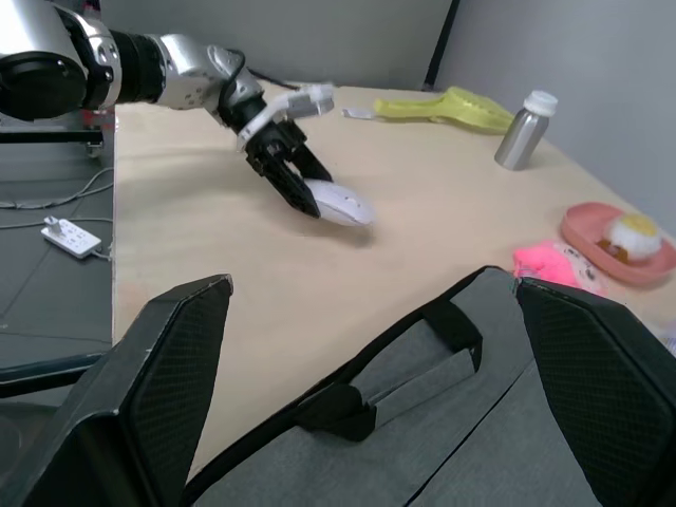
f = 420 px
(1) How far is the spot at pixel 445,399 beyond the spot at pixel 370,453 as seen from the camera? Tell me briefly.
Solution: 4.4 centimeters.
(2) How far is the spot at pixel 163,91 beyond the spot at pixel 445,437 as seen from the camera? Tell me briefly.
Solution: 9.2 centimeters.
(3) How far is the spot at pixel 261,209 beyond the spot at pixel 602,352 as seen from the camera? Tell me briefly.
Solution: 37.6 centimeters.
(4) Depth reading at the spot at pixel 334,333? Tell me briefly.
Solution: The depth is 34.9 centimeters.
